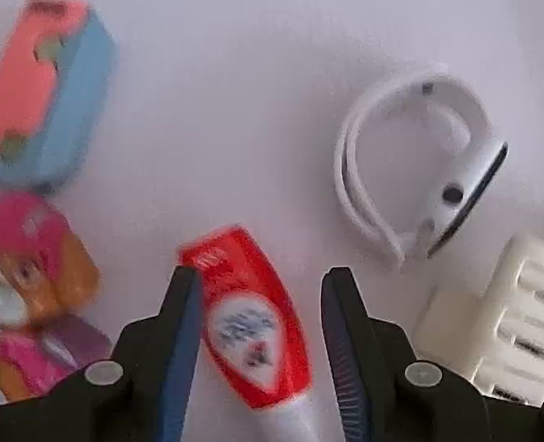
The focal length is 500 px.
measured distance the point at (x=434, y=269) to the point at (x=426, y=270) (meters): 0.003
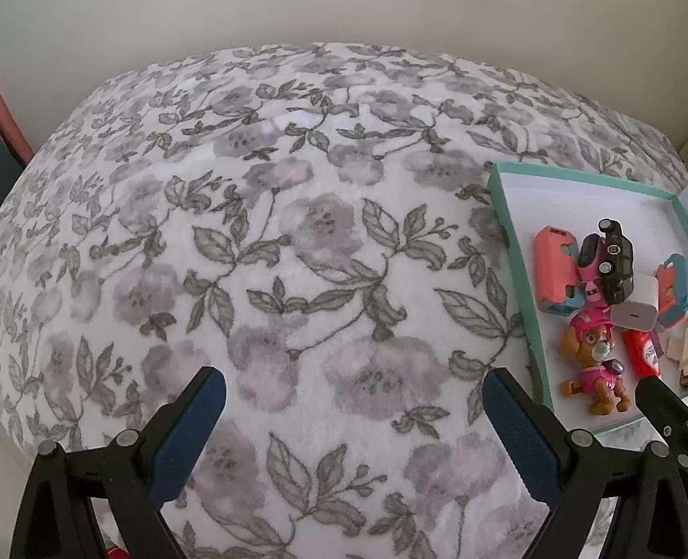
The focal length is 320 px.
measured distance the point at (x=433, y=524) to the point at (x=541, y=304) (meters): 0.172
